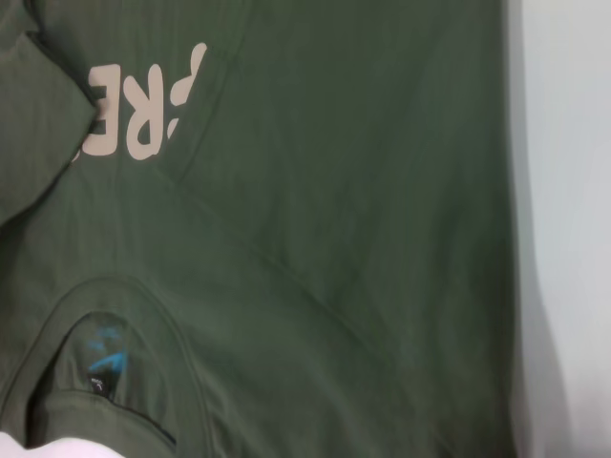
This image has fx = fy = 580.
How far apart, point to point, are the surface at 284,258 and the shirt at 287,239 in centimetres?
0.8 cm

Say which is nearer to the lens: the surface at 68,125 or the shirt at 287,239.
the shirt at 287,239

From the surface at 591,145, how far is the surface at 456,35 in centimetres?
6.3 cm

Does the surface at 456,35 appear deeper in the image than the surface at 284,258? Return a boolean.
false

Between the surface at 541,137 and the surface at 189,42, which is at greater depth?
the surface at 189,42

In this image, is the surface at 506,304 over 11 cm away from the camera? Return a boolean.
true

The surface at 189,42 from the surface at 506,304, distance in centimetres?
20.7 cm

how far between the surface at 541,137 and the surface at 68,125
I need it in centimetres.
29.1 cm

